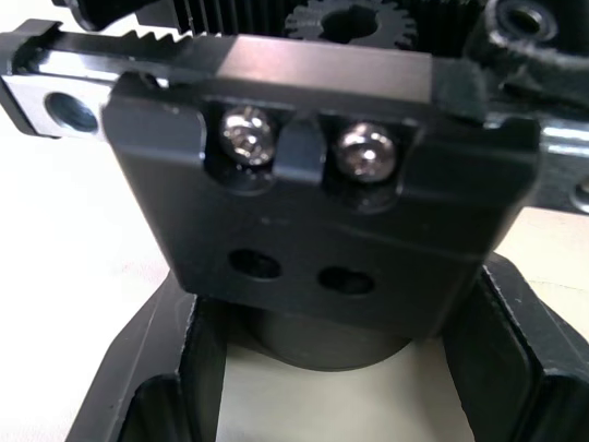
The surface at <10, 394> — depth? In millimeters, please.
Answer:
81
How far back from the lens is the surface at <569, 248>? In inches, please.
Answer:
3.8
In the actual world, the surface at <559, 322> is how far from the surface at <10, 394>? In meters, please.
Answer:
0.096
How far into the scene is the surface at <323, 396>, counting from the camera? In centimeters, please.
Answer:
7.9
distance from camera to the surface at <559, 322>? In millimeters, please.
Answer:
61
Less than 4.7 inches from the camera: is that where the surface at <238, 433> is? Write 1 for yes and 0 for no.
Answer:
1
